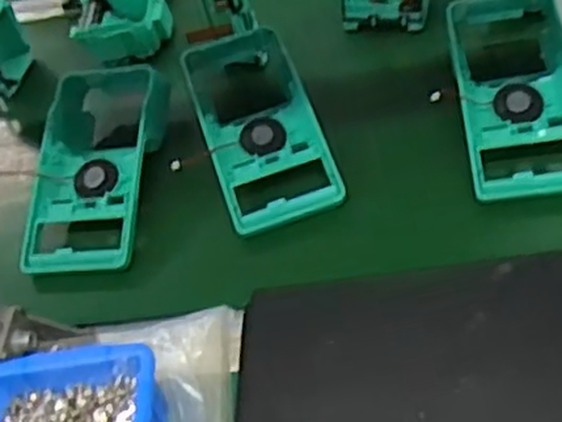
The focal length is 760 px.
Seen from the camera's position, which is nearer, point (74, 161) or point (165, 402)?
point (165, 402)

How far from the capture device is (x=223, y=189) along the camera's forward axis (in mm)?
534

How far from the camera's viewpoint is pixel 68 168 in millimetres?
590

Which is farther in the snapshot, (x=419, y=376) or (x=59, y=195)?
(x=59, y=195)

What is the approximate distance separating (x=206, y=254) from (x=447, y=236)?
166 millimetres

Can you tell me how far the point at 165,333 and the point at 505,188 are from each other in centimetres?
23.6

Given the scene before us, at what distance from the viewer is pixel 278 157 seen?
549mm

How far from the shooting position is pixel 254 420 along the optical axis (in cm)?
39.6

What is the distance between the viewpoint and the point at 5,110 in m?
0.74

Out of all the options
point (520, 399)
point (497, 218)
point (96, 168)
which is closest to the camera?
point (520, 399)

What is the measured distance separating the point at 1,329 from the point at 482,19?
0.42m

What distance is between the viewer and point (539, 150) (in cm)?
51.5

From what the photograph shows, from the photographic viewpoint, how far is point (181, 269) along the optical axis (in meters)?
0.53

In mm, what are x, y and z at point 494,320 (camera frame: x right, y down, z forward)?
(114, 59, 402)

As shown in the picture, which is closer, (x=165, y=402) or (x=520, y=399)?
(x=520, y=399)

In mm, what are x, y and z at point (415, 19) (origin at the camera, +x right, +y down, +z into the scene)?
(115, -164, 643)

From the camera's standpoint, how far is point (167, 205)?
56.6 cm

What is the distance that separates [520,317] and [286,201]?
187 millimetres

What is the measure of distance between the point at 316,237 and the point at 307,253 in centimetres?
1.4

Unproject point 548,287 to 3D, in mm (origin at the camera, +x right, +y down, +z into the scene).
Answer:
(146, 42, 409)

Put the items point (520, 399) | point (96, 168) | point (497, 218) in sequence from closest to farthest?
point (520, 399), point (497, 218), point (96, 168)

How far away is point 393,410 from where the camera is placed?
0.38 m

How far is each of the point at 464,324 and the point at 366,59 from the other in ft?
1.08
